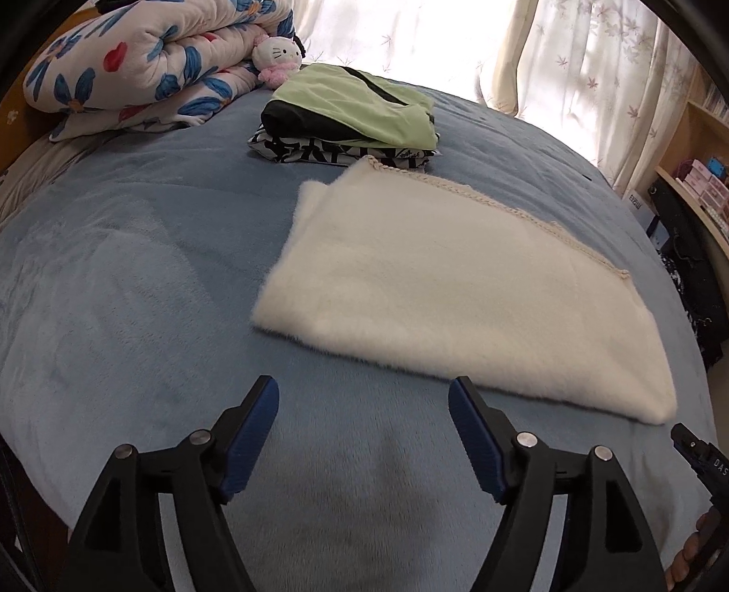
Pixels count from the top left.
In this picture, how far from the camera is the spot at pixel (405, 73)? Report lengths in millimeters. Approximately 967 millimeters.
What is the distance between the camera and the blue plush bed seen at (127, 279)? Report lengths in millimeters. About 208 millimeters from the camera.
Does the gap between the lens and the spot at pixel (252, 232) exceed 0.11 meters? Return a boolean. true
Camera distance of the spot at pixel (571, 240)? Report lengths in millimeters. 383 millimeters.
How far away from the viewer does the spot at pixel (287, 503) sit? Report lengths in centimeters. I'd say 13.5 centimeters.
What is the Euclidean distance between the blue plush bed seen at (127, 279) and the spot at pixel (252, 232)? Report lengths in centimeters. That's roughly 14.1 centimeters.
